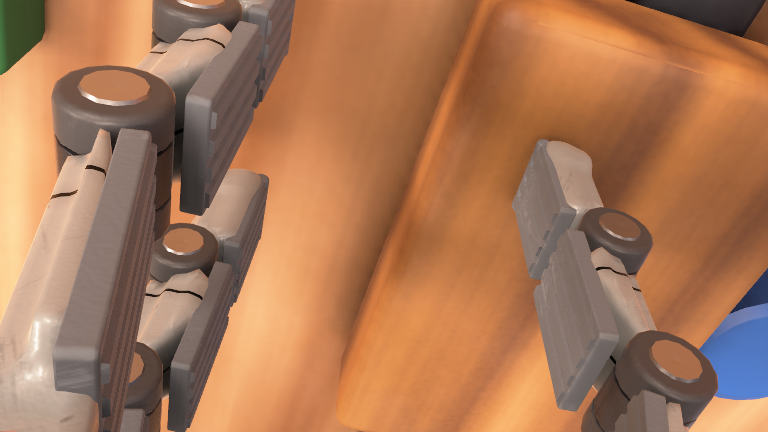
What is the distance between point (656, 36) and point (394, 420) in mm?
148

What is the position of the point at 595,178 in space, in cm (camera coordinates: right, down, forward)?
(5.3, -0.9, 17.3)

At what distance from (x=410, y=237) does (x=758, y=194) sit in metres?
0.09

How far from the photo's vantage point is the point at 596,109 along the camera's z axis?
162 mm

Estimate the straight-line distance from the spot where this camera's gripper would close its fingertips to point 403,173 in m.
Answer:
0.08

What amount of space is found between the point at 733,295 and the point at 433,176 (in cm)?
9.3

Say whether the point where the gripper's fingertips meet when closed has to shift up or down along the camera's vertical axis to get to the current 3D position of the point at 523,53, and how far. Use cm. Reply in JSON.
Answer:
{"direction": "up", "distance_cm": 3.0}

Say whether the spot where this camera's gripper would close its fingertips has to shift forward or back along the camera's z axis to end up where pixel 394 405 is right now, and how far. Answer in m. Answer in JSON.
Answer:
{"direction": "forward", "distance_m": 0.077}

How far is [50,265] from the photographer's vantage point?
0.222 feet

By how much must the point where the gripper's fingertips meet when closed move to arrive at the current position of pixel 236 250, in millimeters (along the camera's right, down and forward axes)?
(-36, 14, 0)

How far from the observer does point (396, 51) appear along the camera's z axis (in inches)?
8.11

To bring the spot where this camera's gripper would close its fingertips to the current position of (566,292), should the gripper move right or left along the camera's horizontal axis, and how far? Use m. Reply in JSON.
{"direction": "right", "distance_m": 0.031}

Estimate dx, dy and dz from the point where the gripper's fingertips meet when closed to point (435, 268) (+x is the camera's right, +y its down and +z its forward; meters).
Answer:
(0.011, 0.021, 0.039)

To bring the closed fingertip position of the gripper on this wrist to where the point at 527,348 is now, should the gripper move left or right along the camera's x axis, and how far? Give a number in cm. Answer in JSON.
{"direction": "right", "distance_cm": 4.0}

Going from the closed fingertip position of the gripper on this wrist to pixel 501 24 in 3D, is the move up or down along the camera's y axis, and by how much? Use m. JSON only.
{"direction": "up", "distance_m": 0.036}

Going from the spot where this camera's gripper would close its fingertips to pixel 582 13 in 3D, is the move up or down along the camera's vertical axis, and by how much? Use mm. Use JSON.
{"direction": "up", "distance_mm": 39}

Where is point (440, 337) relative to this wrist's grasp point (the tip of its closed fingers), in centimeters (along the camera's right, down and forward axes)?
(1.4, 4.3, 5.6)

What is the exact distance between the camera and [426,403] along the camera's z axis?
0.753ft

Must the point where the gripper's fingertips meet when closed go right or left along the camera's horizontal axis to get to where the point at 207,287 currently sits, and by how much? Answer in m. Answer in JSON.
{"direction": "left", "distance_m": 0.040}

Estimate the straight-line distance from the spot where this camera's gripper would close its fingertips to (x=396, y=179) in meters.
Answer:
0.08
